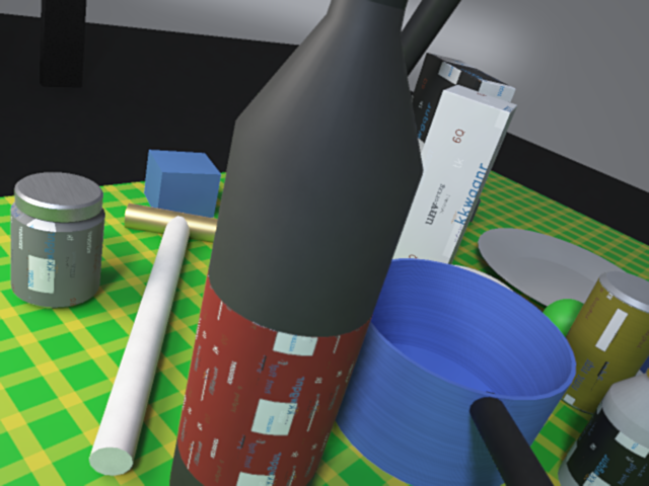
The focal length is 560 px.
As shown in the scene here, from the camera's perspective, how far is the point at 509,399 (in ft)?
1.15

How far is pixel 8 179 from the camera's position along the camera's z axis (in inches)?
80.32

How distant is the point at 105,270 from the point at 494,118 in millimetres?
409

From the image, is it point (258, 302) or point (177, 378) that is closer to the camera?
point (258, 302)

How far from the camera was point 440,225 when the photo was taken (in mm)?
629

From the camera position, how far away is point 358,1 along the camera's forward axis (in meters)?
0.22

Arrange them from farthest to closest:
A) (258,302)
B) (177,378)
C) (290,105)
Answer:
(177,378), (258,302), (290,105)

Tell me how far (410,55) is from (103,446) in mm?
583

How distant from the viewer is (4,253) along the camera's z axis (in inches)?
19.96

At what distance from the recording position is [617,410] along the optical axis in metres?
0.39

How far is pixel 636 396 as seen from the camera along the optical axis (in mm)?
383

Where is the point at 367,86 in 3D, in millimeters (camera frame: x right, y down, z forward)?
(17, -61, 219)

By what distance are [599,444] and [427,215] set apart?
0.30m

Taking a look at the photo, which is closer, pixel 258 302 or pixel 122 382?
pixel 258 302

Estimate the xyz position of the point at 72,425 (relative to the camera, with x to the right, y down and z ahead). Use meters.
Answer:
(-0.165, 0.120, 0.365)

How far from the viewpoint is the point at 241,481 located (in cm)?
29.6

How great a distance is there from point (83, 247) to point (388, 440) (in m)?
0.28

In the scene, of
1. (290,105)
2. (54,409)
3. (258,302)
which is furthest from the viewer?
(54,409)

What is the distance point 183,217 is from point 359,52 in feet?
1.37

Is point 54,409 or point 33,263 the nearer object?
point 54,409

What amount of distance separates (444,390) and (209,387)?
0.500 feet

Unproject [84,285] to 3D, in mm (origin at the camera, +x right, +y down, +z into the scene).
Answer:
(-197, 35, 459)

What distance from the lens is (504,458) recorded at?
0.983 feet
